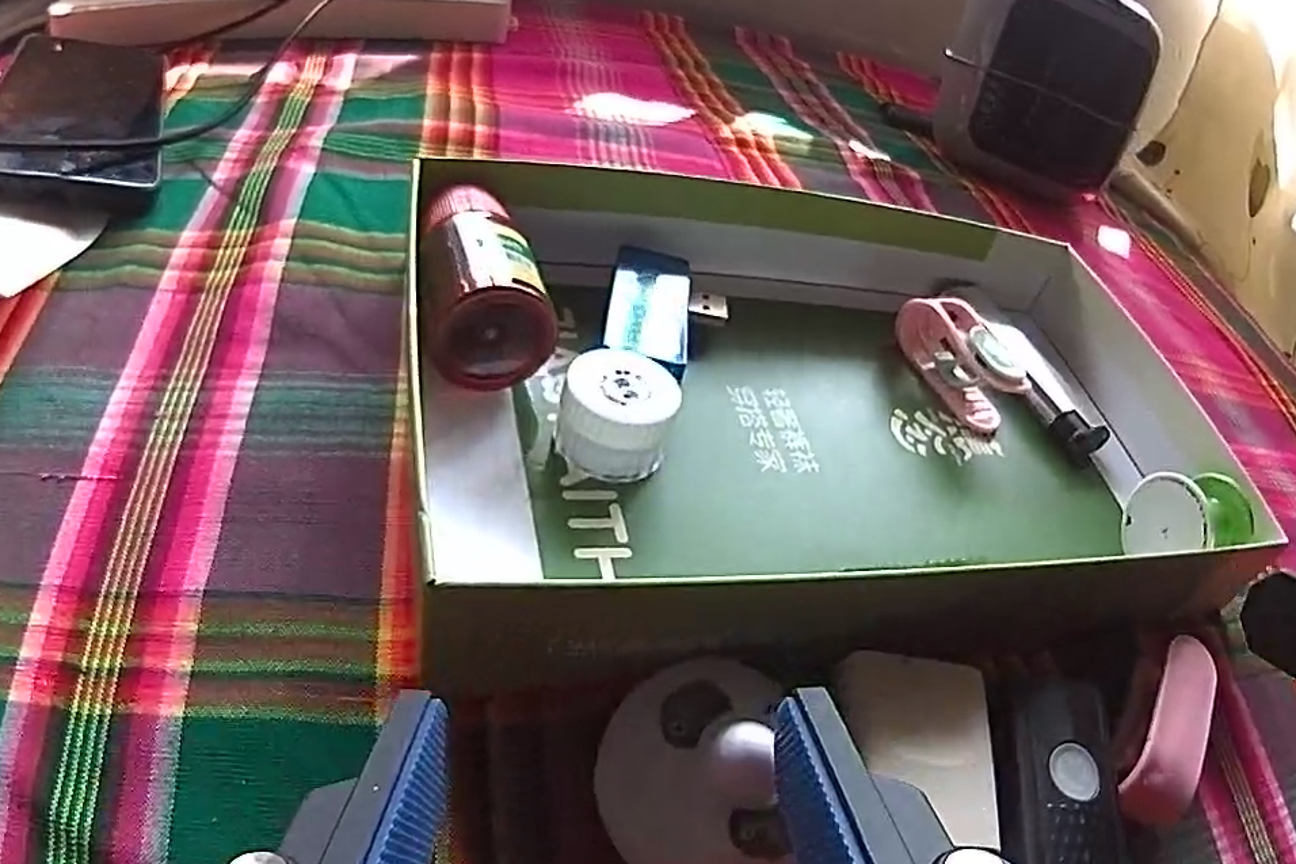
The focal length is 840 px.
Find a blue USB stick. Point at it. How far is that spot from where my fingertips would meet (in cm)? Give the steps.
Where the fingertips would meet: at (604, 712), depth ≈ 13.1 cm
Blue USB stick: at (651, 304), depth ≈ 21.7 cm
Ahead = object depth - fingertip depth = 21.7 - 13.1 = 8.6 cm
Right of the fingertips ≈ 1.2 cm
Down from the fingertips ≈ -8.5 cm
Straight-line distance = √(ahead² + right² + down²) = √(8.6² + 1.2² + (-8.5)²) = 12.2 cm
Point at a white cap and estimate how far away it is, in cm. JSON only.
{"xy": [617, 413], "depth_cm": 18.1}
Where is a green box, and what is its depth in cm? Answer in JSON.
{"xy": [827, 602], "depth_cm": 14.5}
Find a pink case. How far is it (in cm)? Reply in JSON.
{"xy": [1173, 727], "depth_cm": 15.0}
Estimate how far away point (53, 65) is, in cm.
25.9
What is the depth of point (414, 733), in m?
0.104
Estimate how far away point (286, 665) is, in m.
0.148
